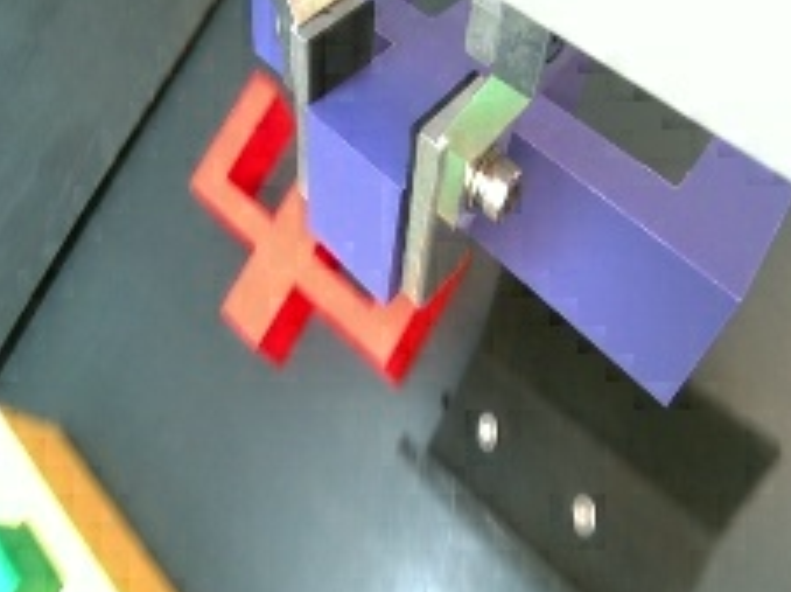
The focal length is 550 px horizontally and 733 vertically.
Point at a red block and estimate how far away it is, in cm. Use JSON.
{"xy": [285, 278], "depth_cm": 30.0}
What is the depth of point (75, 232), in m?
0.401
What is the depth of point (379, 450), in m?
0.292
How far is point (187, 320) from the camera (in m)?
0.351
